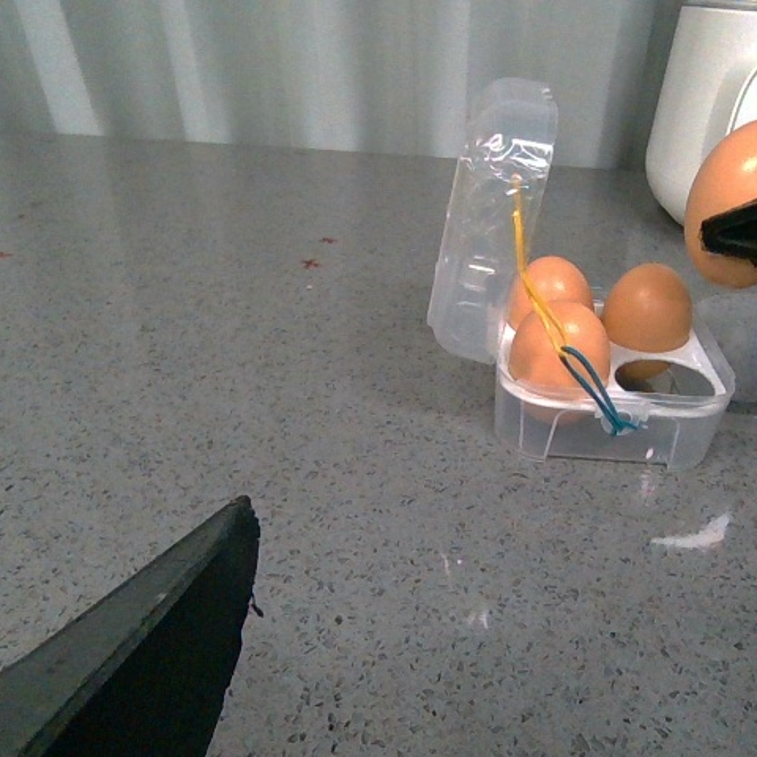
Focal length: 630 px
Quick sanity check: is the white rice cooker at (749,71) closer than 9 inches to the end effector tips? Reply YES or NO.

NO

